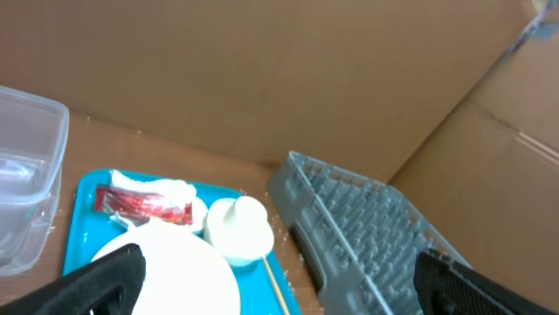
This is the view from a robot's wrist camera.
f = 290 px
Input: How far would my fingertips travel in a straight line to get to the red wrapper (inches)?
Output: 14.4
